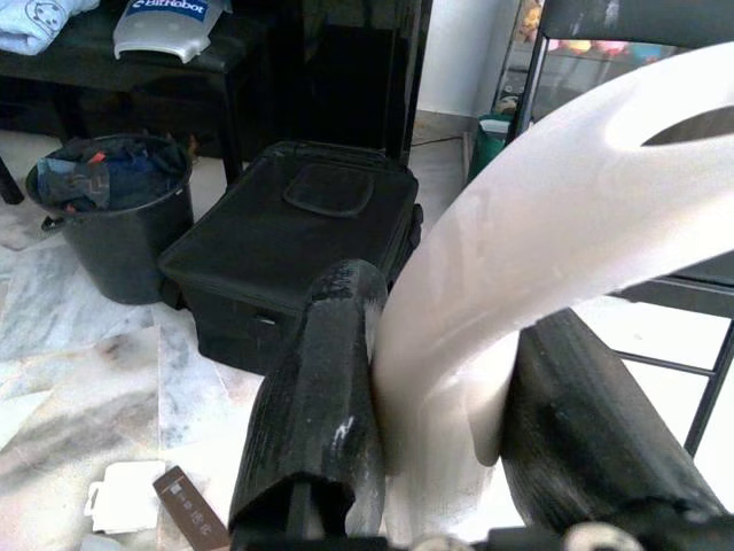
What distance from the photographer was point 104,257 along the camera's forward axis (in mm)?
873

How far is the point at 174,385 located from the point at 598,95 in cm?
91.1

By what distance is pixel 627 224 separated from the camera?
0.199 ft

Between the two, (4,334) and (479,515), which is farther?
(4,334)

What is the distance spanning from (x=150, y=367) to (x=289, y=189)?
0.434 m

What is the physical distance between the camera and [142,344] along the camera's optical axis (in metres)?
0.917

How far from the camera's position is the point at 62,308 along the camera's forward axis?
97.0 centimetres

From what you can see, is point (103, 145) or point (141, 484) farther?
point (103, 145)

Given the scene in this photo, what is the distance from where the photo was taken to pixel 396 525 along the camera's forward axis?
8.2 cm

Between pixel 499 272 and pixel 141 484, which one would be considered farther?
pixel 141 484

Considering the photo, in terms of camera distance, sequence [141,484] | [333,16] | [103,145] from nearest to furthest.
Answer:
[141,484], [103,145], [333,16]

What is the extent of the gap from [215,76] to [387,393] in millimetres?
896

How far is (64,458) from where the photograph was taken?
757 millimetres

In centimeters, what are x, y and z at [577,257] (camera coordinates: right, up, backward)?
(2.9, 0.2, -6.4)

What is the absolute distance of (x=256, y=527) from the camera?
0.219 feet

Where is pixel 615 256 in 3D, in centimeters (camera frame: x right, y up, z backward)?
(3.3, 0.2, -6.2)

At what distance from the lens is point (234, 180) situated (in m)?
0.945

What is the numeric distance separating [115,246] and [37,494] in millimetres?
416

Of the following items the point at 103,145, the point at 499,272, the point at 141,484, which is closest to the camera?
the point at 499,272

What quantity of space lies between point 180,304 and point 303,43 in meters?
0.669

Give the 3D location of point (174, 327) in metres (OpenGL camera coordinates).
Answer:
(-0.395, -0.119, -0.951)

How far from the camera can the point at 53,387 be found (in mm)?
844

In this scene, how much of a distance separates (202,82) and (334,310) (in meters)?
0.898
